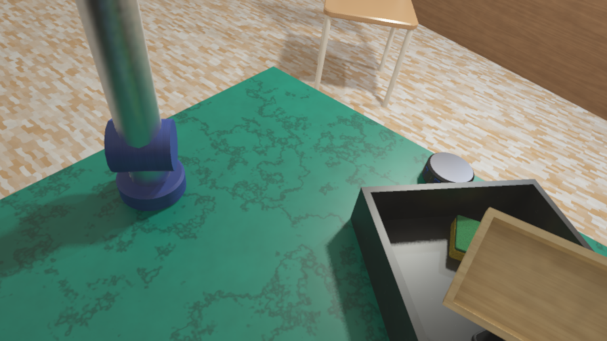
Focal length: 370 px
(1) depth of the can @ (447, 169)
(Unit: metres)
Solution: The z-distance from the camera to the can @ (447, 169) is 0.65 m.
(2) I need to know: is the spot at (332, 62) nearer the camera than the spot at (379, 223) is? True or false?
Solution: false
(3) Figure out whether the spot at (536, 55) or the spot at (85, 49) is nearer the camera.
Solution: Of the spot at (85, 49) and the spot at (536, 55), nearest the camera position is the spot at (85, 49).
(4) depth of the spot at (319, 20)
(Unit: metres)
Solution: The camera sees the spot at (319, 20) at a depth of 2.68 m.
(5) Taking depth into account, what's the distance between the spot at (536, 55) and the can @ (447, 169)? (Unit: metres)
Solution: Straight-line distance, the spot at (536, 55) to the can @ (447, 169): 2.20 m.
(6) I'd like to know the distance between the spot at (319, 20) and the spot at (332, 62). (Unit: metres)
Solution: The estimated distance from the spot at (332, 62) to the spot at (319, 20) is 0.60 m.
